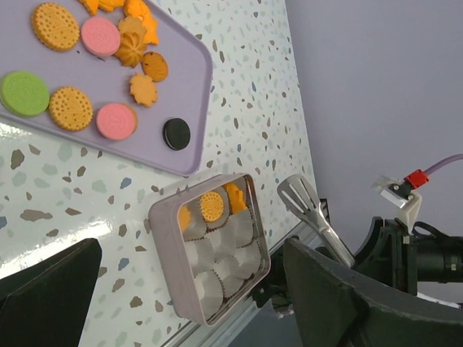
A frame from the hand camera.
**Question:** If the gripper shifted slightly left, as seen from its camera, would its distance to the orange cookie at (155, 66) become smaller or larger?
**Answer:** Smaller.

**Question:** Nudging the lilac tray at (4, 46) so it sits further from the image's vertical centre line means moving it which way, right or left?
**Answer:** Left.

